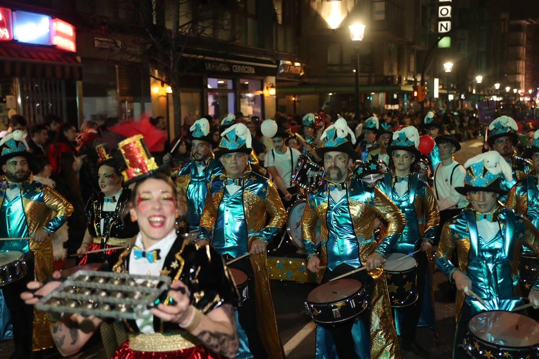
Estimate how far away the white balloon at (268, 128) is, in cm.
1128.9
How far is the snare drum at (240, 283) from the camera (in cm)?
564.1
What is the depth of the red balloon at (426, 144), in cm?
960.9
